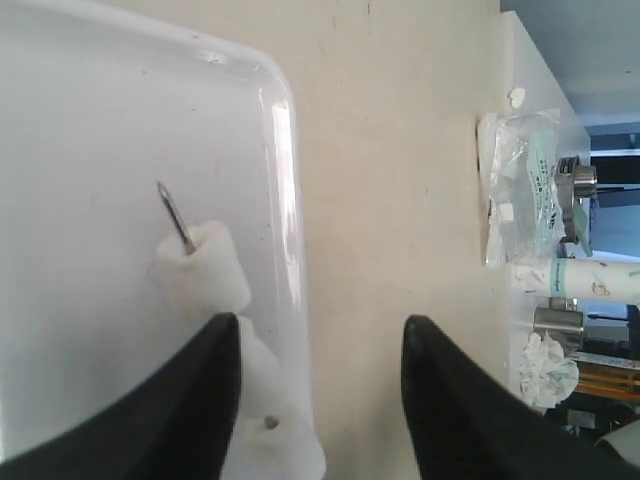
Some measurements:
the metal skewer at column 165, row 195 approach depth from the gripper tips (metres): 0.10
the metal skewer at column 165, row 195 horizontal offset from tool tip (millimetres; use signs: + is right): -67
